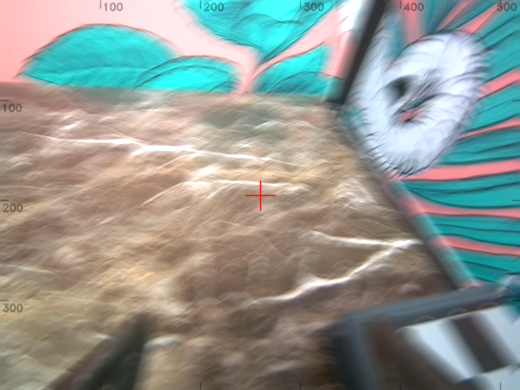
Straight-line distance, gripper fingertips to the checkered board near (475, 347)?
5.6 inches.
